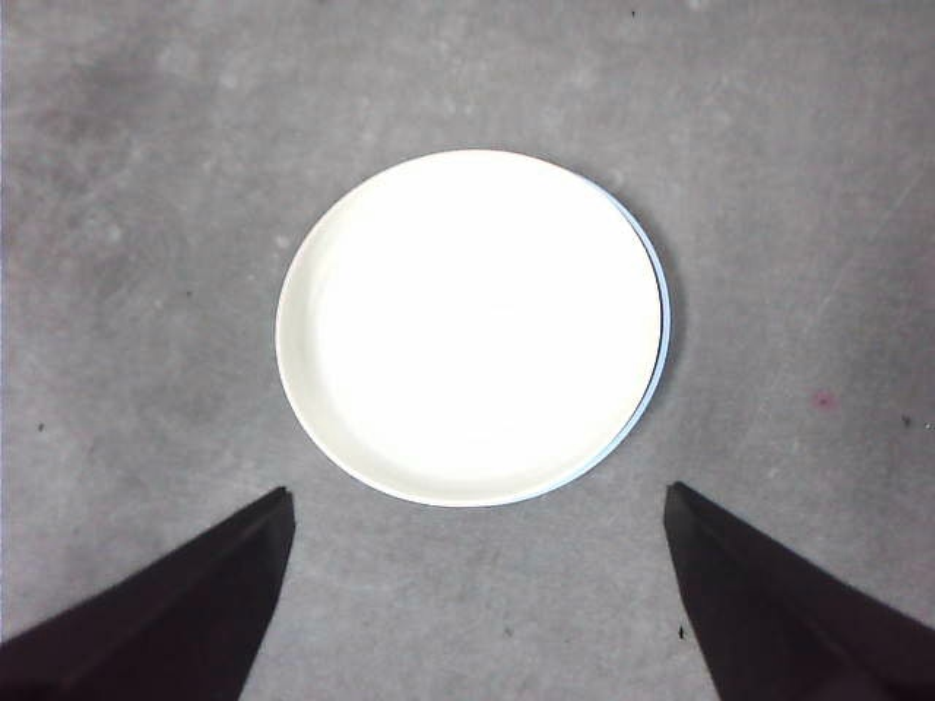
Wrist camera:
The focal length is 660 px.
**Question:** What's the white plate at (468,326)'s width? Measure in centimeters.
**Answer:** 22.3

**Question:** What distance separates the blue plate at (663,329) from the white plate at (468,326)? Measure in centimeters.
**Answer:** 10.8

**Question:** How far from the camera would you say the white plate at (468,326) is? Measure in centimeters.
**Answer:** 37.5

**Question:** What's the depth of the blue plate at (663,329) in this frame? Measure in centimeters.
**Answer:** 33.7

